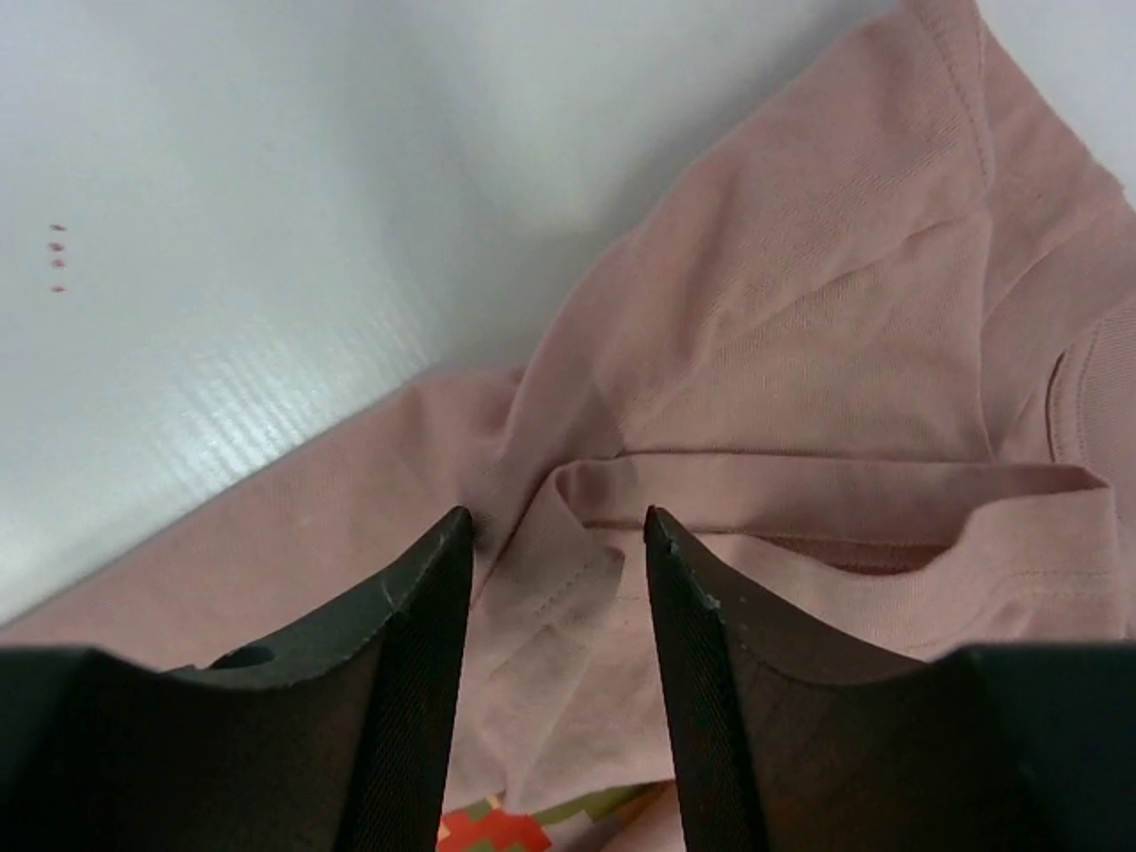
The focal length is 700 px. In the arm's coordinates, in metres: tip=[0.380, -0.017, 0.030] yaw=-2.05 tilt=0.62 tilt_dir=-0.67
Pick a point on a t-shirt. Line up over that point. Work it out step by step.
T-shirt: pixel (799, 355)
Going straight down, the gripper lands at: (555, 524)
Gap right in the image ~ 0.058 m
Gap up in the image ~ 0.034 m
Image right, in the arm's axes = (cos(yaw), sin(yaw)) = (cos(-2.05), sin(-2.05)) = (-0.461, -0.887)
Image up, in the arm's axes = (-sin(yaw), cos(yaw)) = (0.887, -0.461)
Move = gap right * image right + gap up * image up = 0.058 * (-0.461, -0.887) + 0.034 * (0.887, -0.461) = (0.003, -0.067) m
Goal = tip + move = (0.380, -0.017) + (0.003, -0.067) = (0.383, -0.084) m
Distance to move = sqrt(0.003**2 + (-0.067)**2) = 0.067 m
Lined up to begin with (within 0.02 m)? 0.067 >= 0.02, so no
